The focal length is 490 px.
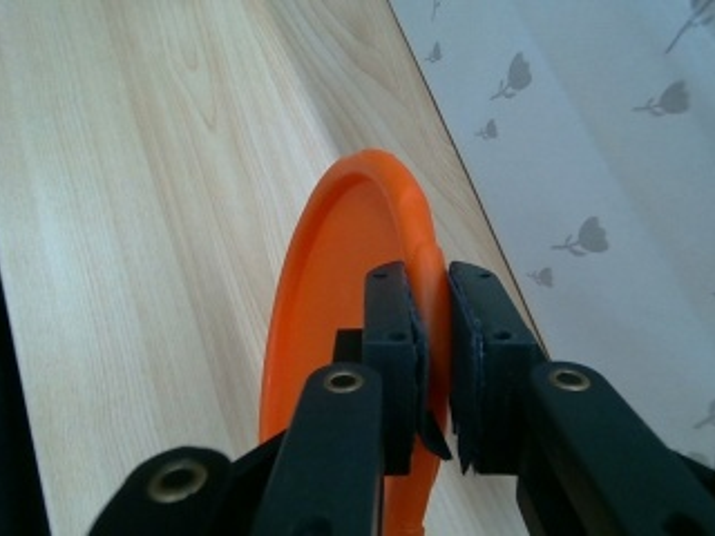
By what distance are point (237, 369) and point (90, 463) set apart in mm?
78

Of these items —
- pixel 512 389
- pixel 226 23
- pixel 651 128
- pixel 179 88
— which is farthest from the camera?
pixel 226 23

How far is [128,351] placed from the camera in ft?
0.844

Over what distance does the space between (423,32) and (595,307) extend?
22.3cm

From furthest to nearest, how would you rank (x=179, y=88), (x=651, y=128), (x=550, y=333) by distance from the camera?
(x=179, y=88)
(x=550, y=333)
(x=651, y=128)

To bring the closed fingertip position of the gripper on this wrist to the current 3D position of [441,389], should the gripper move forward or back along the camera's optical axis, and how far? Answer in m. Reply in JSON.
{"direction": "back", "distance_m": 0.019}

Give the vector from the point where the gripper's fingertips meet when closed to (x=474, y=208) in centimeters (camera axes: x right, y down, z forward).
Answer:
(6.4, -4.6, 21.3)

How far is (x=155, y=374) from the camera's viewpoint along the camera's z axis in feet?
0.837

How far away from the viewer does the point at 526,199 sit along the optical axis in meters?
0.275

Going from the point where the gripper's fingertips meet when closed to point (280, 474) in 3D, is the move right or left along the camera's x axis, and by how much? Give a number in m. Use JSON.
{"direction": "left", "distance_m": 0.025}

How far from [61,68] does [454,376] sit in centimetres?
33.4

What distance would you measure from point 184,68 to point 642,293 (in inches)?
12.00

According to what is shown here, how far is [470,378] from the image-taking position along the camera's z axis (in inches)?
3.17

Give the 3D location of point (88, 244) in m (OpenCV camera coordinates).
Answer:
(-0.147, -0.013, 0.274)

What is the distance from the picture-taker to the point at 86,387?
24.8cm

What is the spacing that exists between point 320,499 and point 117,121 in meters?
0.311

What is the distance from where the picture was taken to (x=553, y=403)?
2.60 inches

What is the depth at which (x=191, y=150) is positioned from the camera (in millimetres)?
304

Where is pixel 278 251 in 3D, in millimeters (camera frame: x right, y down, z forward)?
(-46, -10, 289)

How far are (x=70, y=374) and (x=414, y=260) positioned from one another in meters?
0.215

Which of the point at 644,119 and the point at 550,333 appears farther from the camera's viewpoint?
the point at 550,333

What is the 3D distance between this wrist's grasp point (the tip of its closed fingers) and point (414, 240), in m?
0.014

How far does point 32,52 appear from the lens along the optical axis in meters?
0.314

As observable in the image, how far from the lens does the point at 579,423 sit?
62 mm

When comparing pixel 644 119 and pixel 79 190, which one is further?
pixel 79 190

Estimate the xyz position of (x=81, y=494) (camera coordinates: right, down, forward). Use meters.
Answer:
(-0.127, 0.105, 0.232)

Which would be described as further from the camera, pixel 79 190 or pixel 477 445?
pixel 79 190
